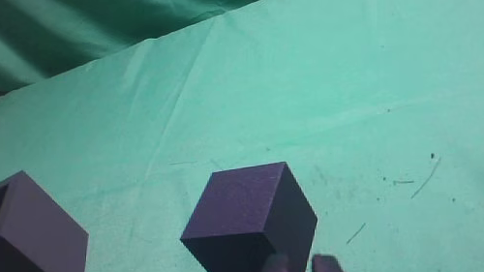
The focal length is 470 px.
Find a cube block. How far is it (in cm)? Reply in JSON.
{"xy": [249, 221], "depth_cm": 25.8}
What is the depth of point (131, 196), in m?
0.432
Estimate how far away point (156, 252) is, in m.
0.358
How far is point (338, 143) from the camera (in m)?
0.365
